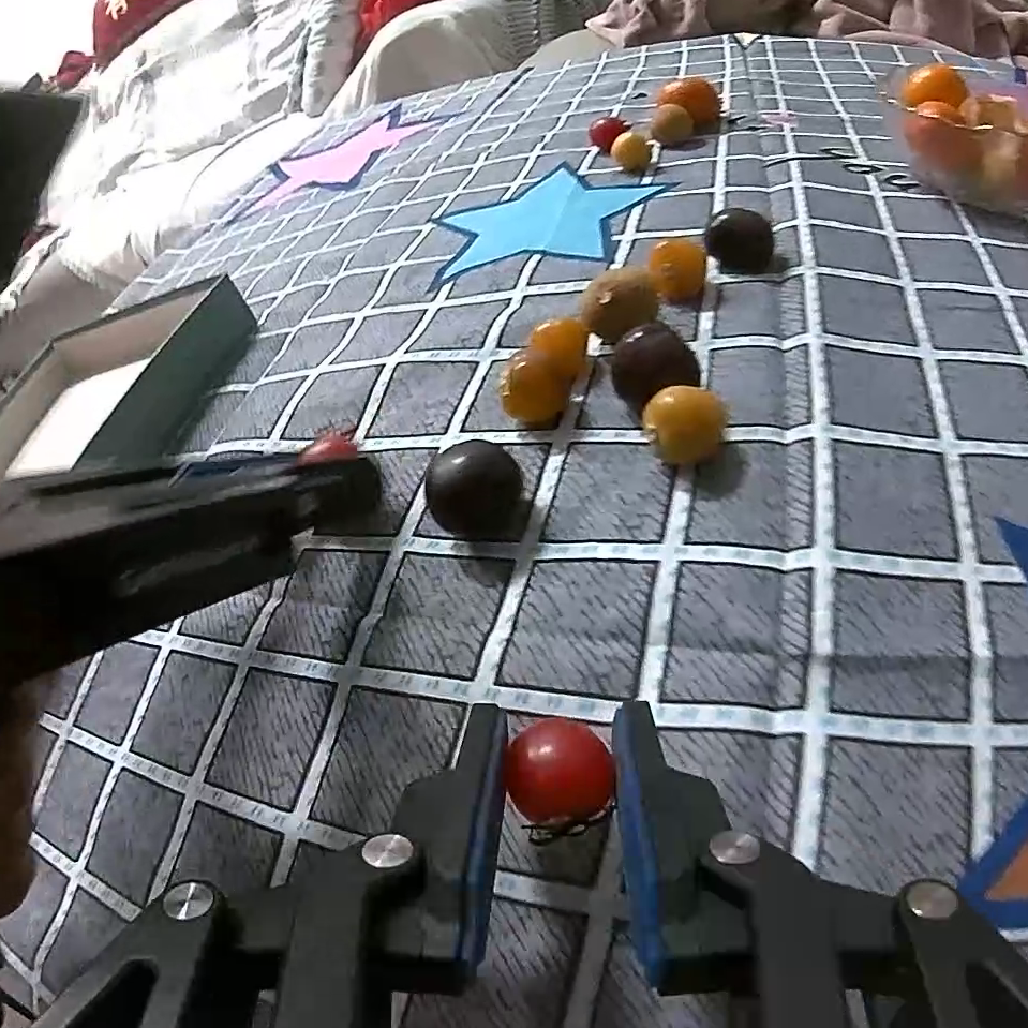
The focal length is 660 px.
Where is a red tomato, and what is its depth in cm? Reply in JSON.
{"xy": [556, 763], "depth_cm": 11.0}
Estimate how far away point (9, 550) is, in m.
0.067
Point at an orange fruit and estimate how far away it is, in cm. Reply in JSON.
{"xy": [932, 80], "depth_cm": 22.2}
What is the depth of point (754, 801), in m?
0.123
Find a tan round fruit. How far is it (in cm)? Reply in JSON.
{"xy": [622, 299], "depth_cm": 20.1}
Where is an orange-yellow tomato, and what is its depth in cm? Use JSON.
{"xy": [937, 134], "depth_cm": 21.0}
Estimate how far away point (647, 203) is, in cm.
28.0
